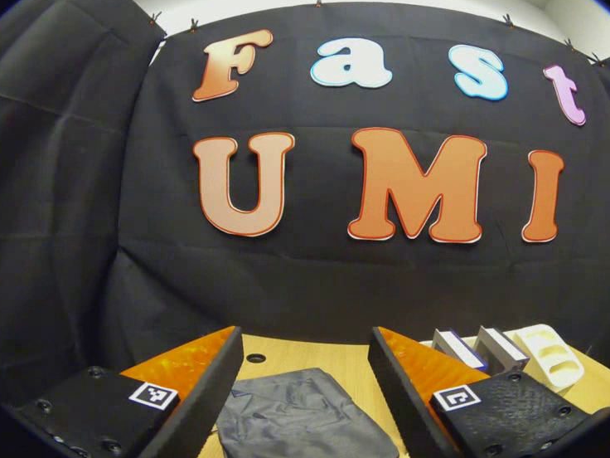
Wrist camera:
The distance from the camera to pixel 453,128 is 59.4 centimeters.
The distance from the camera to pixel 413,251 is 67.5 centimeters.
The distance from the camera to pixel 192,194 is 75.5 centimeters.
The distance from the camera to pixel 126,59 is 58.6 centimeters.
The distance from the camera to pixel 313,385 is 51.6 centimeters.
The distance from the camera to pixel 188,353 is 10.7 centimeters.
